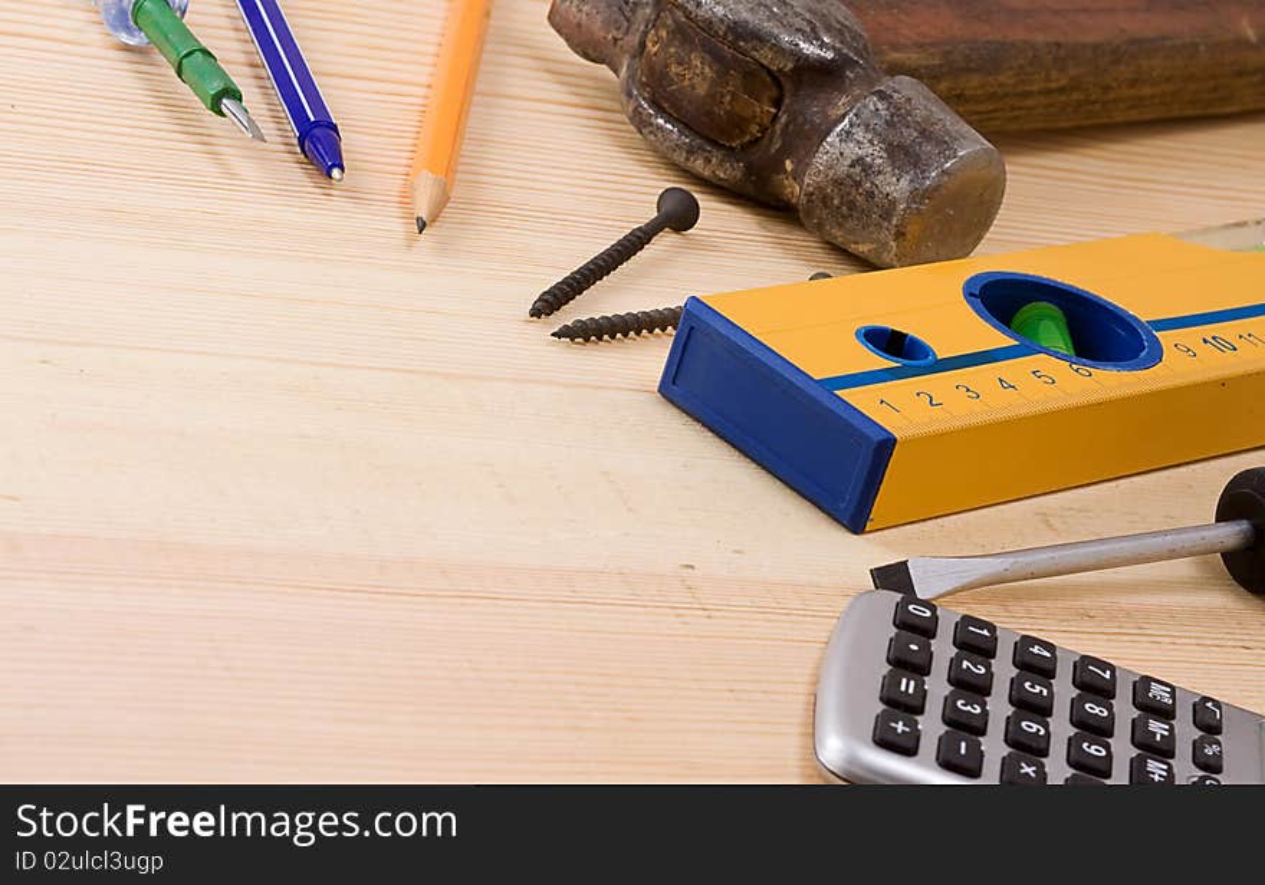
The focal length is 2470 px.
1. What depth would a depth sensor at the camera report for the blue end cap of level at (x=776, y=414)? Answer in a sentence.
In this image, the depth of the blue end cap of level at (x=776, y=414) is roughly 47.6 cm.
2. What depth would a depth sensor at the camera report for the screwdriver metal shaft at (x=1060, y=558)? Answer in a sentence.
In this image, the depth of the screwdriver metal shaft at (x=1060, y=558) is roughly 45.4 cm.
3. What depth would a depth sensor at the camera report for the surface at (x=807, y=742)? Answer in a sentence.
In this image, the depth of the surface at (x=807, y=742) is roughly 41.2 cm.
